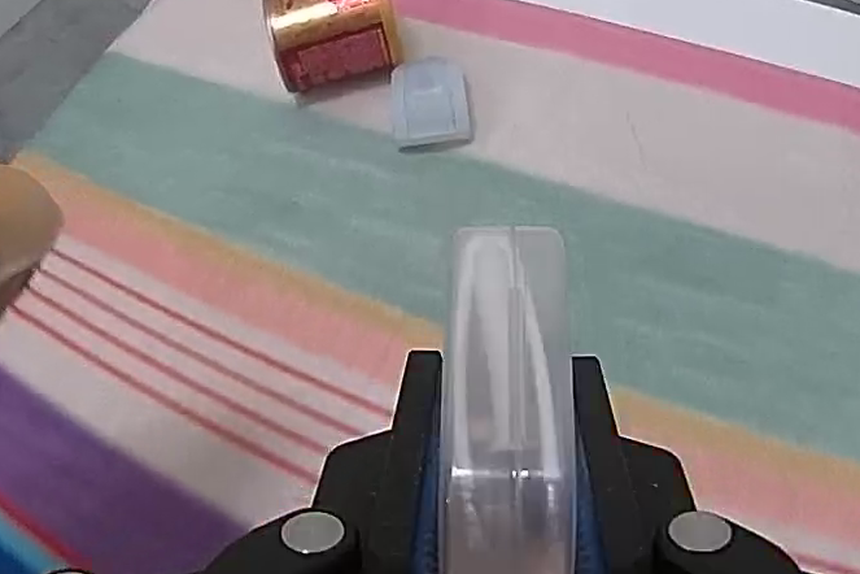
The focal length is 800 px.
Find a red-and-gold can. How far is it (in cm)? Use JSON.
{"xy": [331, 25], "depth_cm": 37.1}
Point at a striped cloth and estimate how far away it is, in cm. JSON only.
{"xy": [836, 295], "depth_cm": 31.2}
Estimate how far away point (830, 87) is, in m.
0.385
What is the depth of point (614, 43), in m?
0.415
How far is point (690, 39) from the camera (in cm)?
41.2
